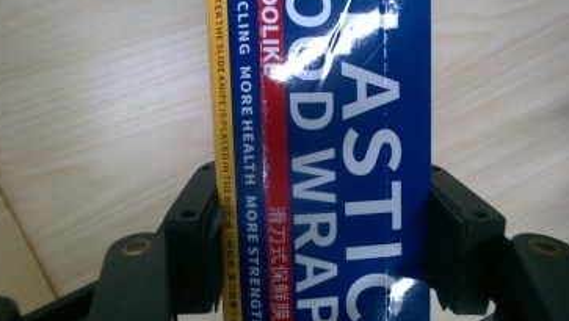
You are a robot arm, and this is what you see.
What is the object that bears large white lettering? A box of plastic food wrap
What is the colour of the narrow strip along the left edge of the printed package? Yellow
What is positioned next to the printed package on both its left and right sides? Black gripper jaws
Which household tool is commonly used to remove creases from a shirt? An iron
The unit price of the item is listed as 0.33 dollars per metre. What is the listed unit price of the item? 0.33 dollars per metre
The spot at <157, 152> closer than the spot at <433, 313>? (Y/N) Y
Which lies at the greater depth: the spot at <82, 57> or the box near <328, 163>? The spot at <82, 57> is further away.
